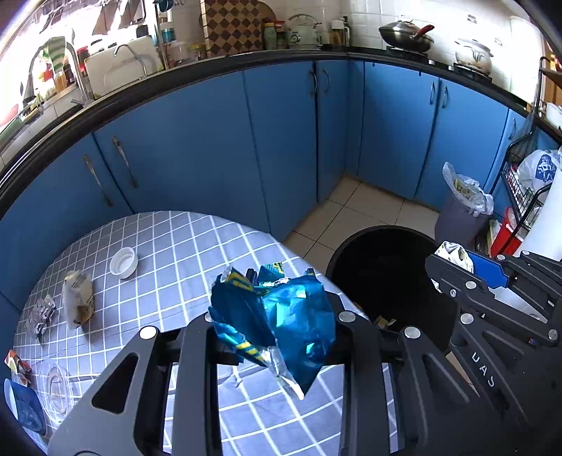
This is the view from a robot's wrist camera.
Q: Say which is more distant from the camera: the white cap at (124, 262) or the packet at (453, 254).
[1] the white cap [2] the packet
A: [1]
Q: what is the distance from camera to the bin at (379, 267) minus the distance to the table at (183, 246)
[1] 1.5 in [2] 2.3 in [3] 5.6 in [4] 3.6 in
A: [3]
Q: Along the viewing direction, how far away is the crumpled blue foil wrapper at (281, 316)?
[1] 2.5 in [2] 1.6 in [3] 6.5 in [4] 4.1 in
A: [1]
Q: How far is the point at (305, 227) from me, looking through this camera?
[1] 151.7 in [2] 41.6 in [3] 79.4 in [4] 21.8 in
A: [2]
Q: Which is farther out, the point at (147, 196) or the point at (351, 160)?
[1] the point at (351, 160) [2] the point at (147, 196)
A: [1]
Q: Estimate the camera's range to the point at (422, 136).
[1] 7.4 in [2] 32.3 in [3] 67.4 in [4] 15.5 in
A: [2]
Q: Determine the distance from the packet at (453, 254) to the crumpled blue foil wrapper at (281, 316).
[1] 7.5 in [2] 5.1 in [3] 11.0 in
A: [2]
